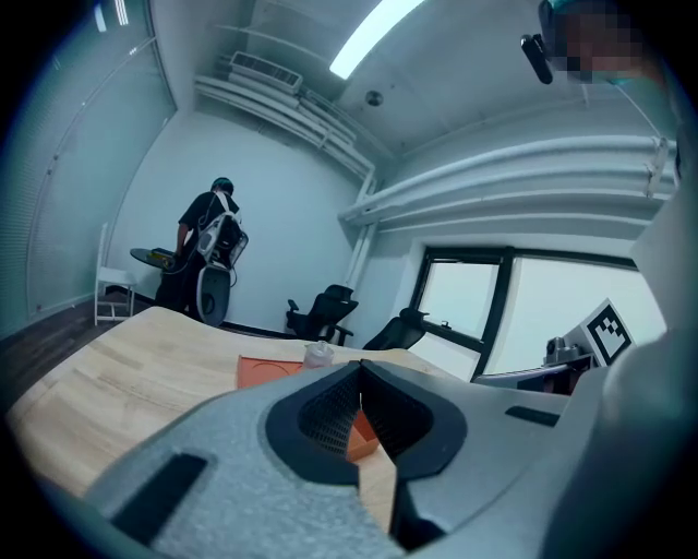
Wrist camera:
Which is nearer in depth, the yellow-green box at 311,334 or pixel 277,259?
I don't see any yellow-green box in this image.
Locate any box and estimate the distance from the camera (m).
273,371, 0.32 m
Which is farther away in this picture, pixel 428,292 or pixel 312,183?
Pixel 312,183
